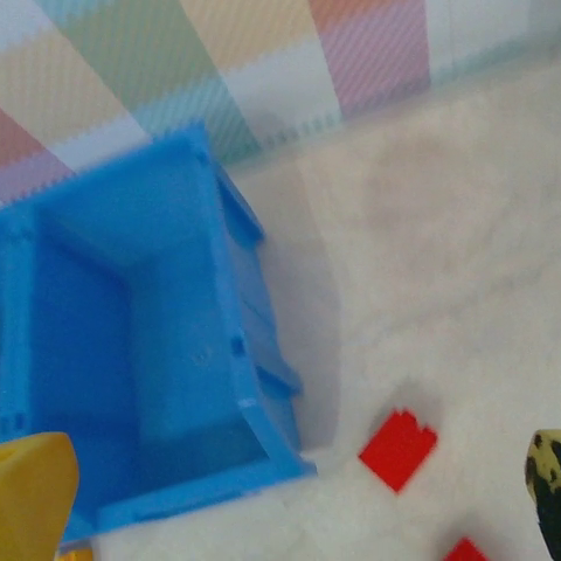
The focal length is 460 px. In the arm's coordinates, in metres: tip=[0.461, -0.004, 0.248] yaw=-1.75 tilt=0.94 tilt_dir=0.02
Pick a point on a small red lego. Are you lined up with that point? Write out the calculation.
Small red lego: at (400, 447)
Where the gripper would land if it went straight down: (394, 486)
Gap right in the image ≈ 0.005 m
Gap up in the image ≈ 0.022 m
Image right, in the arm's axes = (cos(yaw), sin(yaw)) = (cos(-1.75), sin(-1.75)) = (-0.178, -0.984)
Image up, in the arm's axes = (-sin(yaw), cos(yaw)) = (0.984, -0.178)
Move = gap right · image right + gap up · image up = 0.005 · (-0.178, -0.984) + 0.022 · (0.984, -0.178) = (0.021, -0.009) m
Goal = tip + move = (0.461, -0.004) + (0.021, -0.009) = (0.482, -0.013) m
Length of the move = √(0.021² + (-0.009)²) = 0.023 m
Lined up (within 0.02 m)? 0.023 ≥ 0.02, so no
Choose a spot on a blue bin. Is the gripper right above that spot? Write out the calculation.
Blue bin: at (99, 312)
Where the gripper would land if it went straight down: (394, 486)
Gap right in the image ≈ -0.220 m
Gap up in the image ≈ 0.133 m
Image right, in the arm's axes = (cos(yaw), sin(yaw)) = (cos(-1.75), sin(-1.75)) = (-0.178, -0.984)
Image up, in the arm's axes = (-sin(yaw), cos(yaw)) = (0.984, -0.178)
Move = gap right · image right + gap up · image up = -0.220 · (-0.178, -0.984) + 0.133 · (0.984, -0.178) = (0.170, 0.193) m
Goal = tip + move = (0.461, -0.004) + (0.170, 0.193) = (0.631, 0.189) m
Length of the move = √(0.170² + 0.193²) = 0.257 m
Lined up (within 0.02 m)? 0.257 ≥ 0.02, so no
